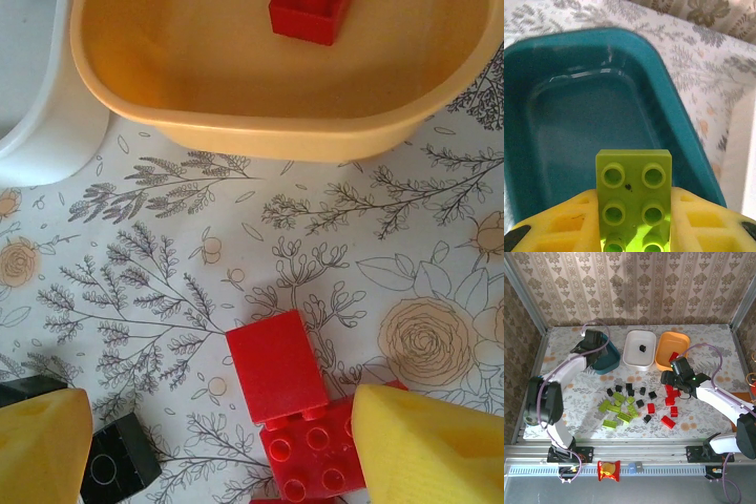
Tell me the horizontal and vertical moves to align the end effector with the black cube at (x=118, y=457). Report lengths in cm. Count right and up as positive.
-5, -9
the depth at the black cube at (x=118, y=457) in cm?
18
